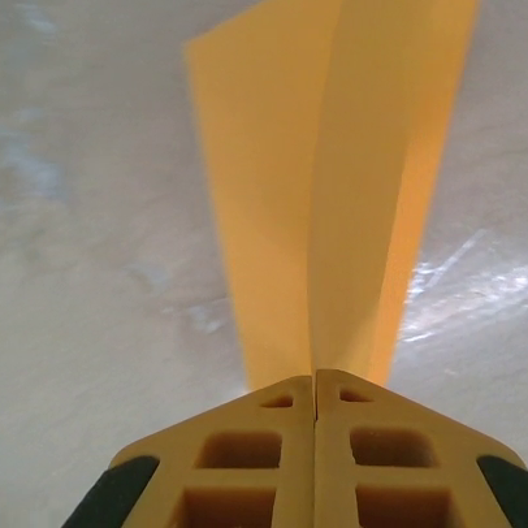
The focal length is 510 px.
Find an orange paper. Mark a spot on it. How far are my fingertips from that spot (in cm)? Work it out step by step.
Where the fingertips would meet: pixel (319, 397), depth: about 9.4 cm
Orange paper: pixel (325, 86), depth: about 13.8 cm
Ahead = object depth - fingertip depth = 13.8 - 9.4 = 4.4 cm
Right of the fingertips: about 0.2 cm
Down from the fingertips: about -6.8 cm
Total distance = sqrt(ahead^2 + right^2 + down^2) = sqrt(4.4^2 + 0.2^2 + (-6.8)^2) = 8.1 cm
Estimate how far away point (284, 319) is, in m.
0.158
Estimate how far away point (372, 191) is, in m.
0.145
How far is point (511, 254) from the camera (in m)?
0.152
